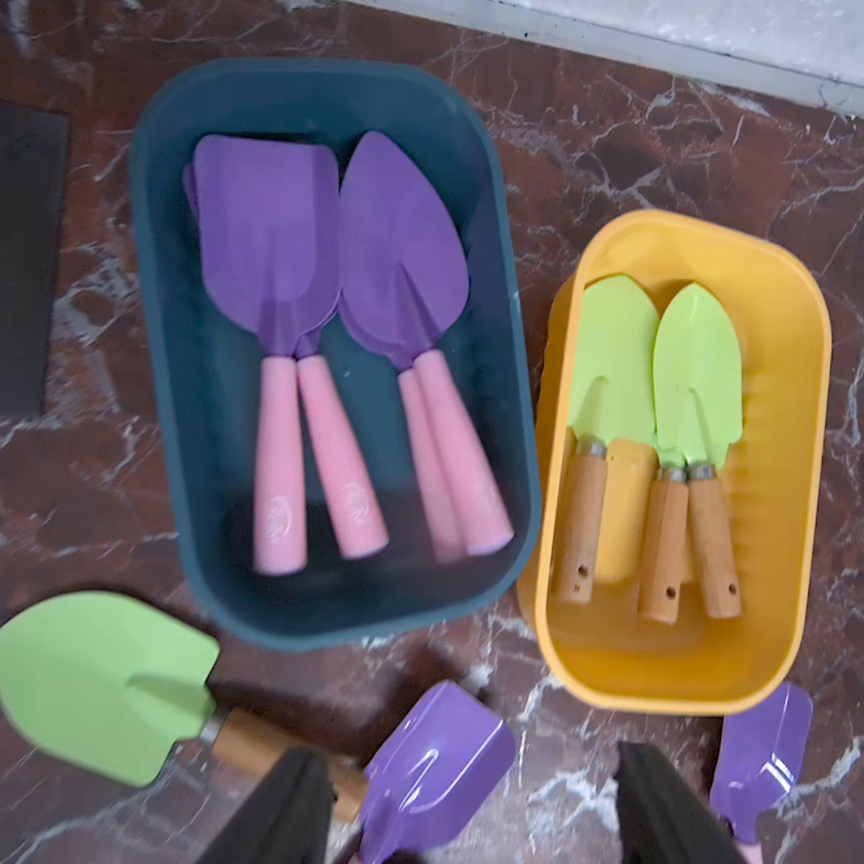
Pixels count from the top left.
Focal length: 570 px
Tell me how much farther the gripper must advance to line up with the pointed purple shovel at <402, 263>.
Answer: Around 10.1 in to go.
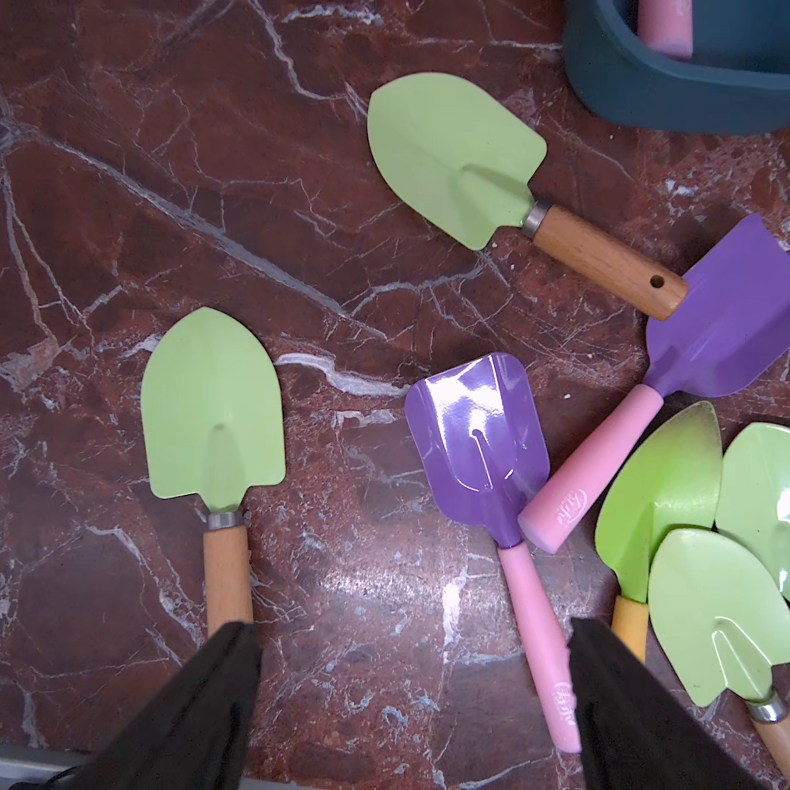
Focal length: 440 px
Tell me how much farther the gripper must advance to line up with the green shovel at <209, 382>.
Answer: Around 6.3 in to go.
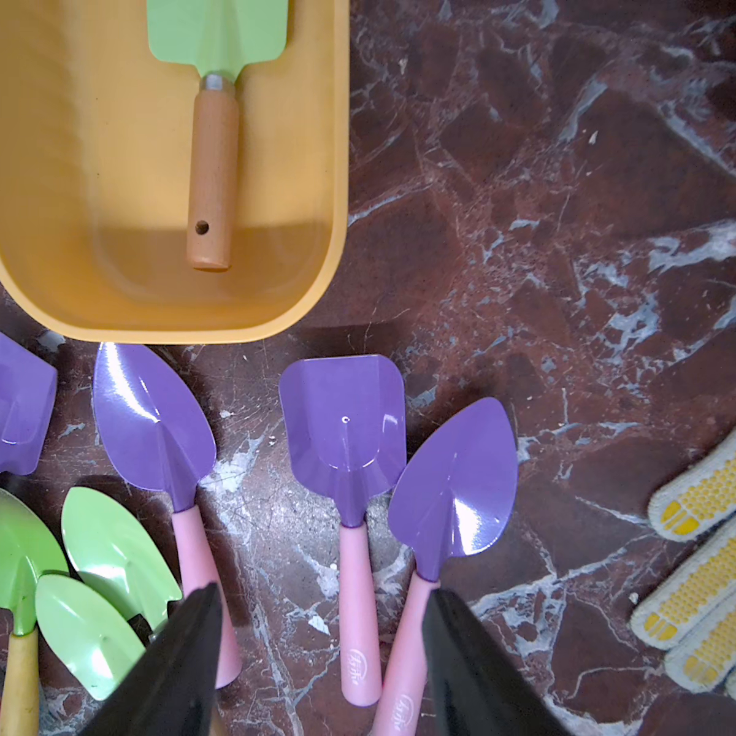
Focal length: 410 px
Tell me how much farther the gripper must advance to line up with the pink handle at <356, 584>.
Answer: Around 4.3 in to go.
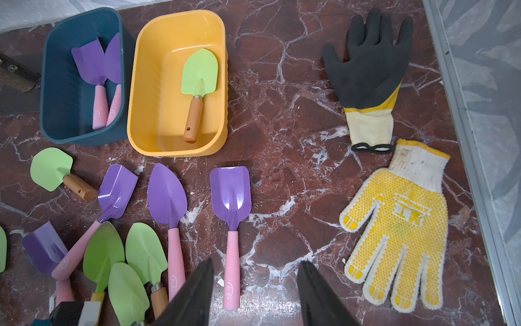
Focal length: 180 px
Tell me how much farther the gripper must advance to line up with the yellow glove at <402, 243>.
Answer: Around 5.4 in to go.
